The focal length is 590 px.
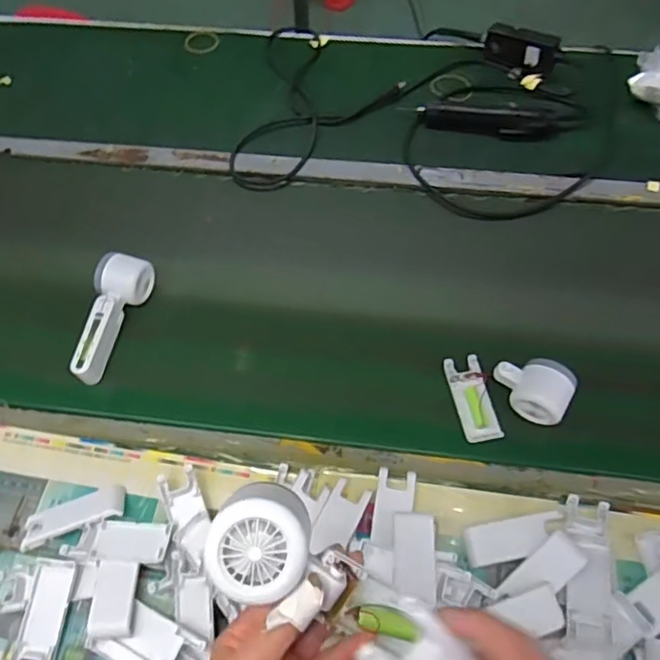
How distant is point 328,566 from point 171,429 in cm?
37.6

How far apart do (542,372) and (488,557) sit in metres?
0.208

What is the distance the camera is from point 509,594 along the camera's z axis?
547 millimetres

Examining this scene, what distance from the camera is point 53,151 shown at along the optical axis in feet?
3.030

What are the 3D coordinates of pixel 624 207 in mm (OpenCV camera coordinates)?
(414, -172, 824)

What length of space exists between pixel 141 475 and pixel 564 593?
0.441 m

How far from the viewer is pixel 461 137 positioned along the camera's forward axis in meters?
0.889

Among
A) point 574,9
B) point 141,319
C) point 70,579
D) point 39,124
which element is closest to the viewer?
point 70,579

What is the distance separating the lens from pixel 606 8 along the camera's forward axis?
7.453ft

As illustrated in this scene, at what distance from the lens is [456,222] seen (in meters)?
0.822

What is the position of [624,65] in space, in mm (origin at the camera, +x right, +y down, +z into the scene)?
(471, -423, 937)

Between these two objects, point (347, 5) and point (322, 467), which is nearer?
point (322, 467)

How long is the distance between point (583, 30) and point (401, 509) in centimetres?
239.3

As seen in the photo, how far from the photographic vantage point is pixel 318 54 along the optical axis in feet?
3.312

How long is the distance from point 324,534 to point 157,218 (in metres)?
0.507

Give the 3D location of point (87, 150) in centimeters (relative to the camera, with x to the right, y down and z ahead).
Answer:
(-38.3, -28.3, 92.4)

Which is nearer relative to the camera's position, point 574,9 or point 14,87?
point 14,87

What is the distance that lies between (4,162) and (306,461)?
67.3 centimetres

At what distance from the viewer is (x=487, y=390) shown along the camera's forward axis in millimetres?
672

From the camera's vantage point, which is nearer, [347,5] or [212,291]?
[212,291]

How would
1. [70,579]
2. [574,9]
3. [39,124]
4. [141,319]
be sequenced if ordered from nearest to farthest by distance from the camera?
1. [70,579]
2. [141,319]
3. [39,124]
4. [574,9]

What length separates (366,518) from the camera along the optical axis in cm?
59.5

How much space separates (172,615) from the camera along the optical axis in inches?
21.78
